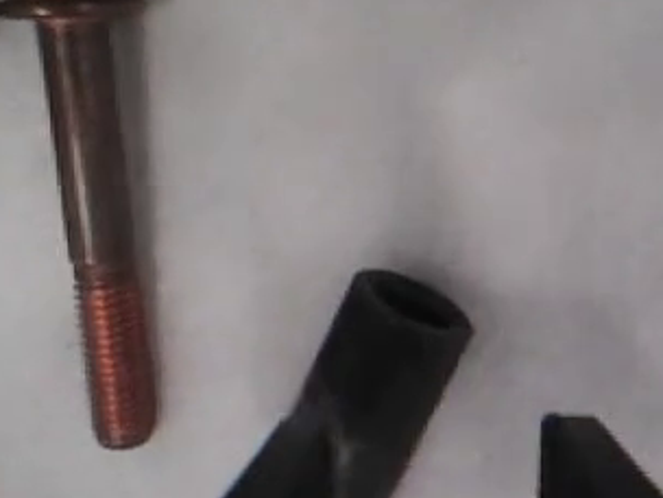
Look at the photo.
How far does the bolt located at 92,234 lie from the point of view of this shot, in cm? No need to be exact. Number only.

16

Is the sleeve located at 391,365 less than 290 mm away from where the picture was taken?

Yep

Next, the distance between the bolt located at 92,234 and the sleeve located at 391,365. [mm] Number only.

49

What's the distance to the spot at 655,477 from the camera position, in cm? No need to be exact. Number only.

14

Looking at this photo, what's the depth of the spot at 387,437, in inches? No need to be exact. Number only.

6

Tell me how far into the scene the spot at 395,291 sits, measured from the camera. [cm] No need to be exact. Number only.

15

